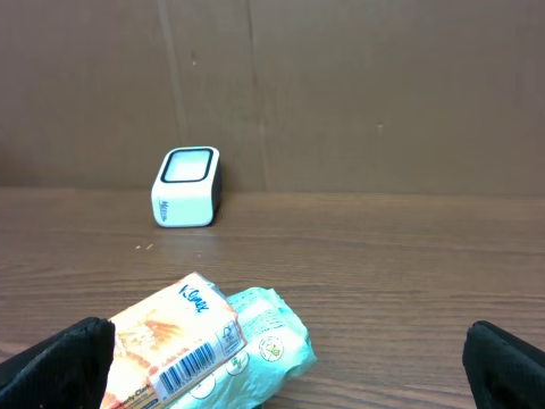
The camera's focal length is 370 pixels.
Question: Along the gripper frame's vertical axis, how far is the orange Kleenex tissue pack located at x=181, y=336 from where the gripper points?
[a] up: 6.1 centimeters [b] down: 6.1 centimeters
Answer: [b] down: 6.1 centimeters

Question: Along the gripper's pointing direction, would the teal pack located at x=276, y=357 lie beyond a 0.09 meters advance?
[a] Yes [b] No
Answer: [b] No

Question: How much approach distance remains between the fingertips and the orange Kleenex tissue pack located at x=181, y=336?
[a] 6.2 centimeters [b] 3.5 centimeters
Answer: [a] 6.2 centimeters

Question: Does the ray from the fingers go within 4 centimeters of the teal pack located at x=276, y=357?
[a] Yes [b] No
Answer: [b] No

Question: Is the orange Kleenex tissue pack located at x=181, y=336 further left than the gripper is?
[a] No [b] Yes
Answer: [b] Yes

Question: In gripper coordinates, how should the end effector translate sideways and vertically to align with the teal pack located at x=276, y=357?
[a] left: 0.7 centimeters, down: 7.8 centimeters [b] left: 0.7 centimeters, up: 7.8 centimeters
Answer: [a] left: 0.7 centimeters, down: 7.8 centimeters

